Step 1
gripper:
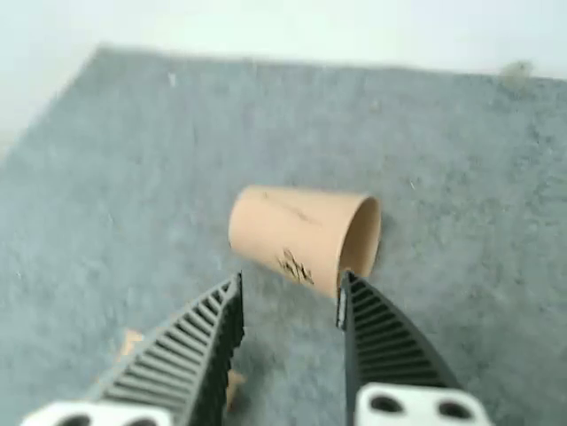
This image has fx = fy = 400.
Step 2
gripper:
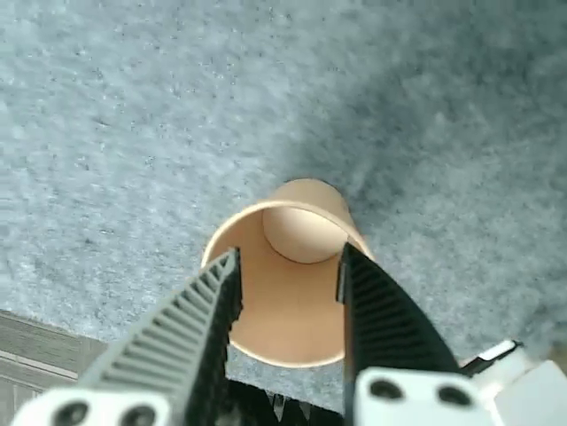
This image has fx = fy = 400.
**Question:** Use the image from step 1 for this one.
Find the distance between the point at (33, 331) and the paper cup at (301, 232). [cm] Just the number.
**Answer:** 21.1

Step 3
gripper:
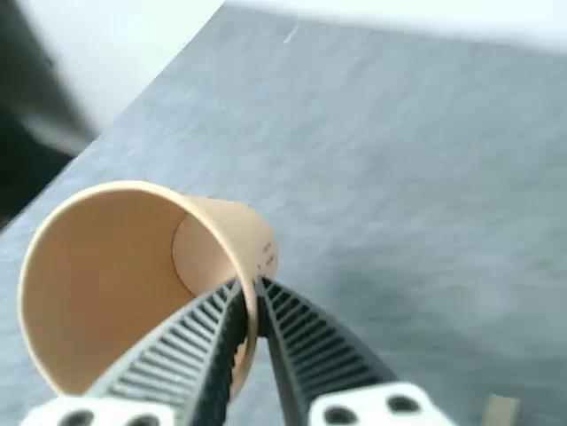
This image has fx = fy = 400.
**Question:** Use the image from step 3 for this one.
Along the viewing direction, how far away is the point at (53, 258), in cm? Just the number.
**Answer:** 14.4

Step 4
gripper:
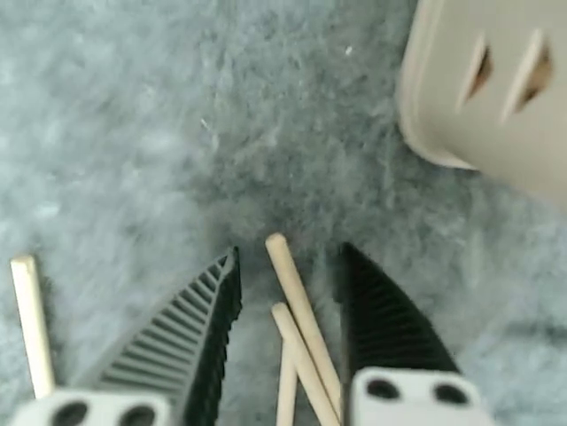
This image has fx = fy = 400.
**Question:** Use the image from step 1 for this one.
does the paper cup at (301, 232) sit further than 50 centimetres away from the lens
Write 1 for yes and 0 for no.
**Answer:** 0

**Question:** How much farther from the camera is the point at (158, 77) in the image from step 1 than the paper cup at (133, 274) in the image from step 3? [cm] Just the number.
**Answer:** 25.6

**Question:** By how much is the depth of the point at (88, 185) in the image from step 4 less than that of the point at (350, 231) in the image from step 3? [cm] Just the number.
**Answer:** 19.6

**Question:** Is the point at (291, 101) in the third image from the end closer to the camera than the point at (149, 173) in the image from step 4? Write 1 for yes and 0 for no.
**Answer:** 0

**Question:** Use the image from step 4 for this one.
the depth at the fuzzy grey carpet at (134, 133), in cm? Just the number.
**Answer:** 11.0

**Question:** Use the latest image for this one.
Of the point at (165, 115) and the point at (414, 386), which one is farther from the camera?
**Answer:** point at (165, 115)

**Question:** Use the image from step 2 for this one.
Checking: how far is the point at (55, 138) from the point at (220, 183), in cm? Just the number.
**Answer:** 10.6

